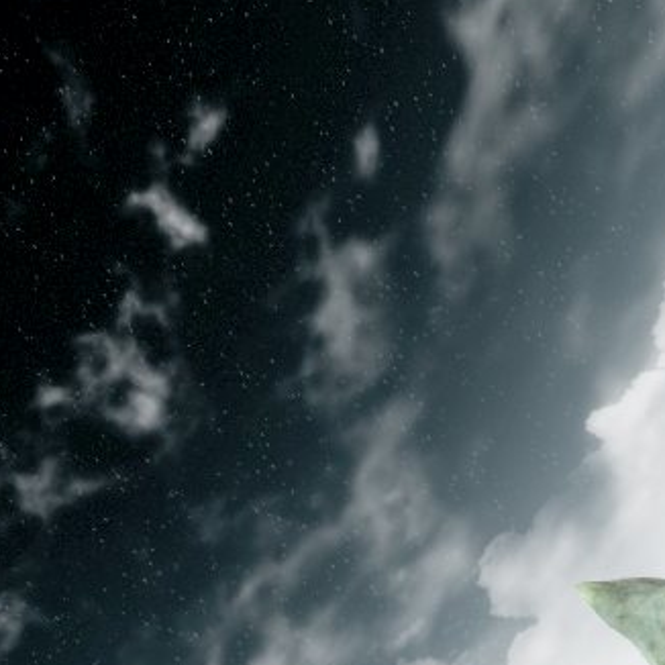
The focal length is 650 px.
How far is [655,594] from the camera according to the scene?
40.3m

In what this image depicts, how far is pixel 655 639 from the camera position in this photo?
127ft

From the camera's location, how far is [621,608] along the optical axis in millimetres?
41273

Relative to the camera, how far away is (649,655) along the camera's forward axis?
38773 millimetres
